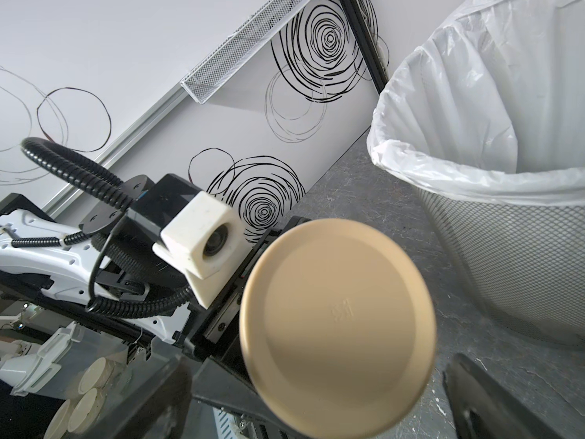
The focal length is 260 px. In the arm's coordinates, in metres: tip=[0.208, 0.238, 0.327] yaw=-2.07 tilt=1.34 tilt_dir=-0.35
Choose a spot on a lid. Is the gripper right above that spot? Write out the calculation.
Lid: at (337, 333)
Going straight down, the gripper lands at: (321, 368)
Offset right in the picture ≈ 0.008 m
Offset up in the picture ≈ 0.010 m
Picture right, in the arm's axes = (cos(yaw), sin(yaw)) = (cos(-2.07), sin(-2.07)) = (-0.479, -0.878)
Picture up, in the arm's axes = (-sin(yaw), cos(yaw)) = (0.878, -0.479)
Move = offset right × picture right + offset up × picture up = 0.008 × (-0.479, -0.878) + 0.010 × (0.878, -0.479) = (0.005, -0.012) m
Goal = tip + move = (0.208, 0.238) + (0.005, -0.012) = (0.213, 0.226) m
Length of the move = √(0.005² + (-0.012)²) = 0.013 m
Lined up (within 0.02 m)? 0.013 < 0.02, so yes
